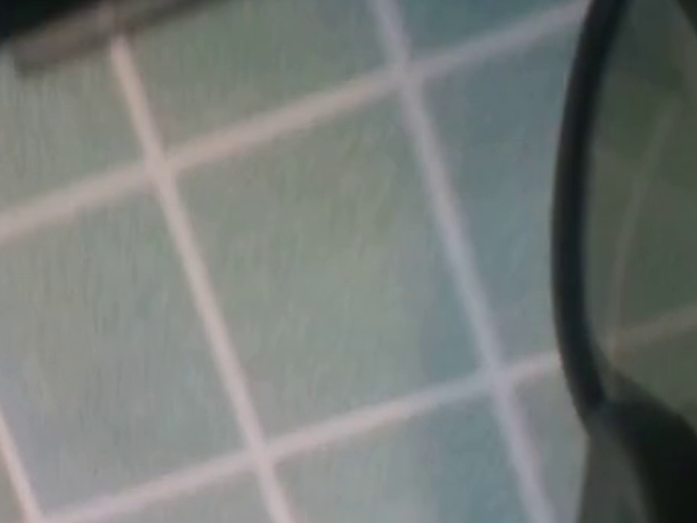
- What's the camera depth reading for the spot at pixel [164, 495]? Measure in centimeters. Number only.
= 22.2
- depth of the spot at pixel [394, 164]
Measure in centimeters. Number only.
= 21.3
- What distance separates the spot at pixel [443, 410] from the camera? Measure in centimeters. Number only.
= 22.1
- How far are the spot at pixel [572, 208] and the spot at pixel [588, 408] from each other? Measure in centimeters. Number only.
= 3.5
- Give the depth of the spot at pixel [166, 110] relative to the camera. Measure in centimeters. Number only.
= 21.0
- camera to the spot at pixel [382, 247] distance pls
Measure in centimeters. Number only.
= 21.6
- Tell me the distance between the camera and the spot at pixel [588, 408]. Measure in centimeters. Number only.
= 21.5
- what depth is the spot at pixel [572, 208] at
Measure in centimeters. Number only.
= 20.9
